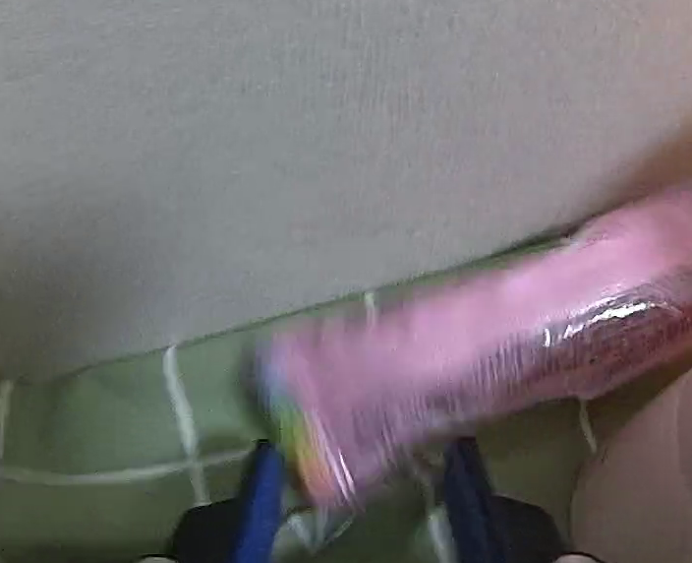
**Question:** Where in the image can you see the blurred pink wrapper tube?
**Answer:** column 494, row 343

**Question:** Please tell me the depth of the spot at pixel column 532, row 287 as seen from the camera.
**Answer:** 11.2 cm

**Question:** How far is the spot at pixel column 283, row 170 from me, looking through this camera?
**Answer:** 9.6 cm

